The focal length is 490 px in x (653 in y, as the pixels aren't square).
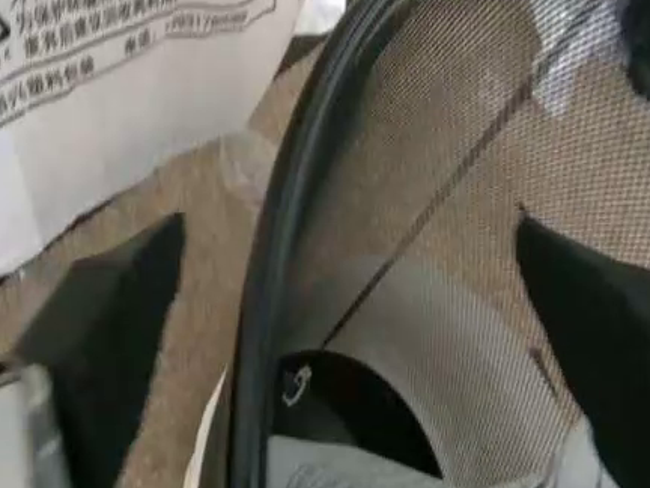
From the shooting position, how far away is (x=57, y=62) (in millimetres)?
195

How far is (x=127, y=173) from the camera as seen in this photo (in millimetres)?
287

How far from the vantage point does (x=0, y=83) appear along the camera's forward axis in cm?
18.1

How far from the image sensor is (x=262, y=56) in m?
0.316
